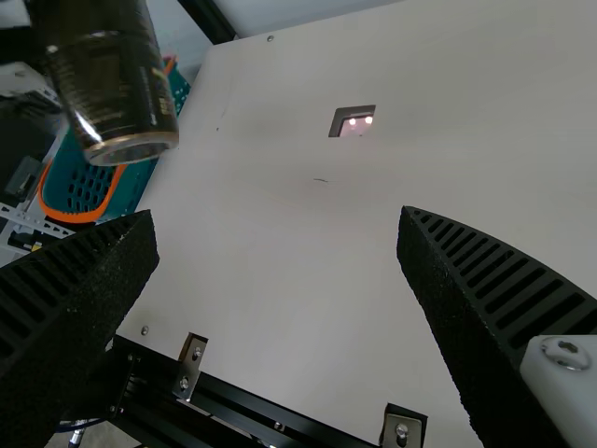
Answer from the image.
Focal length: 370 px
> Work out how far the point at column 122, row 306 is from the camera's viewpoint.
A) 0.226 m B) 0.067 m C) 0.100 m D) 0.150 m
C) 0.100 m
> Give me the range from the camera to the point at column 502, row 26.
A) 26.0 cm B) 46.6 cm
B) 46.6 cm
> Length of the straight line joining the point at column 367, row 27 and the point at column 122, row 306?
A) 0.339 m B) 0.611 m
B) 0.611 m
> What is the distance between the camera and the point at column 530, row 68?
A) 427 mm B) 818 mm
A) 427 mm
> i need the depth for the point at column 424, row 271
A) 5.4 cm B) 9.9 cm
B) 9.9 cm
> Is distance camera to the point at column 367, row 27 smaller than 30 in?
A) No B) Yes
B) Yes
